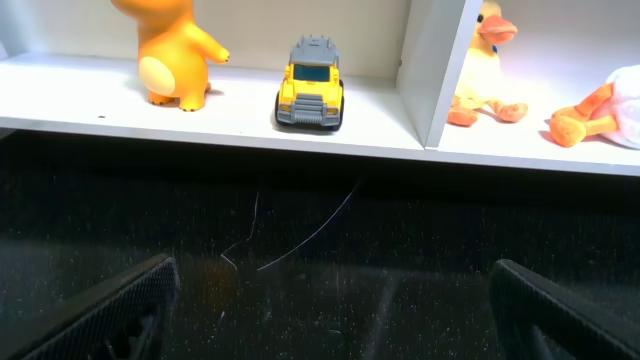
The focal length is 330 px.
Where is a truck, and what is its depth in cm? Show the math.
Pixel: (311, 82)
Opposite edges: (284, 78), (342, 85)
Size in pixels = √((342 − 284)² + (85 − 78)²) = 58 px
Physical size ≈ 5.2 cm
Distance from the camera = focal length × physical size / size in pixels = 330 × 5.2 / 58 = 29.6 cm
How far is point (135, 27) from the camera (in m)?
0.43
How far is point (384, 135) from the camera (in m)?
0.31
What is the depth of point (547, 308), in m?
0.07
